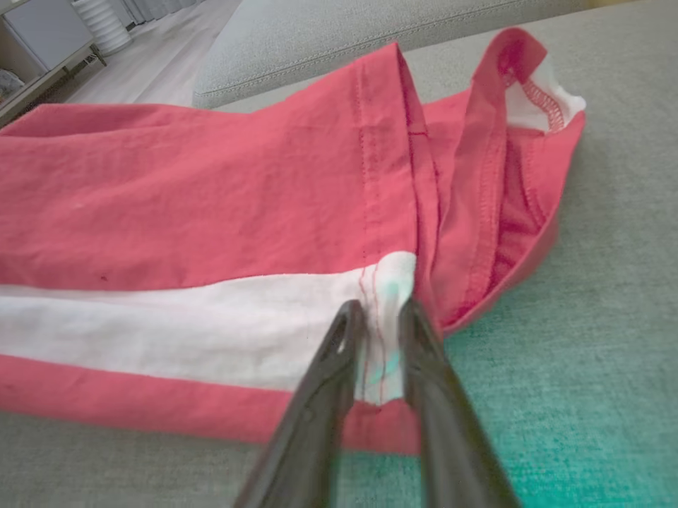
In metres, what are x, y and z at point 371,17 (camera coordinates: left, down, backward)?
(-0.040, -0.290, -0.443)

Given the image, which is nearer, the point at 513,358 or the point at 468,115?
the point at 513,358

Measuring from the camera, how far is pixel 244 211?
0.131 m

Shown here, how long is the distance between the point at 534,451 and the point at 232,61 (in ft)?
1.806

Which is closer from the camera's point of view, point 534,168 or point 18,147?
point 534,168

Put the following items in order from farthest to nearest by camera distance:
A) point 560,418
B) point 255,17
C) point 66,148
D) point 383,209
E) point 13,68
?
point 13,68 > point 255,17 > point 66,148 > point 383,209 > point 560,418

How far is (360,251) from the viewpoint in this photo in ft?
0.373

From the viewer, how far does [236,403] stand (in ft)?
0.320

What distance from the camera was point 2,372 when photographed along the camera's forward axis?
0.368 feet

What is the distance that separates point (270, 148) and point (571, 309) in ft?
0.392

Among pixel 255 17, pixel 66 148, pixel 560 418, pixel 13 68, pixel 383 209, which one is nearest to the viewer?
pixel 560 418

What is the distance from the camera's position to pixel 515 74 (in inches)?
5.44

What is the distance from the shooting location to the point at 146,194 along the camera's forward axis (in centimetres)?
14.1

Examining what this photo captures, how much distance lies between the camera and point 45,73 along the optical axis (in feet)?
7.263

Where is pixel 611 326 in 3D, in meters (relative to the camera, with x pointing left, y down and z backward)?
(-0.080, 0.021, -0.092)

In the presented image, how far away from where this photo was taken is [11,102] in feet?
6.601

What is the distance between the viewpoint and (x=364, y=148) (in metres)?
0.132

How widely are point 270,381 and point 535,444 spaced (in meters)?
0.073

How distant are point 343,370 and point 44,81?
9.563 feet

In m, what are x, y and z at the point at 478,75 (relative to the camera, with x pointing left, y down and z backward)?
(-0.052, -0.067, -0.131)

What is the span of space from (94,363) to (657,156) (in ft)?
0.705

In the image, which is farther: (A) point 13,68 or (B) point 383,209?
(A) point 13,68

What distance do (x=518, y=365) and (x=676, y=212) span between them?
82 millimetres
